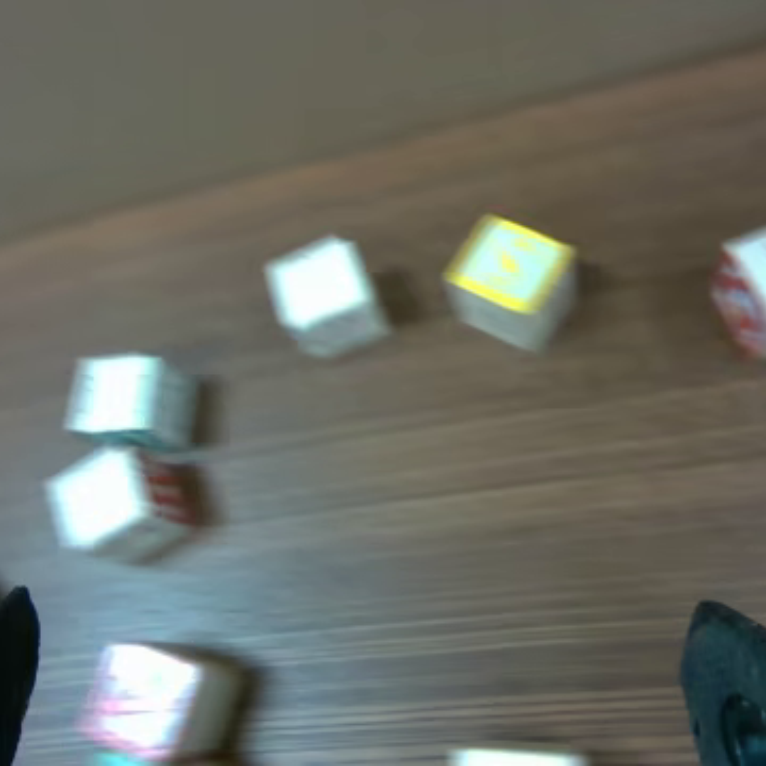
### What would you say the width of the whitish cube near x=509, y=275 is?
~4.4 centimeters

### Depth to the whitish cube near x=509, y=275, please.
~23.5 centimeters

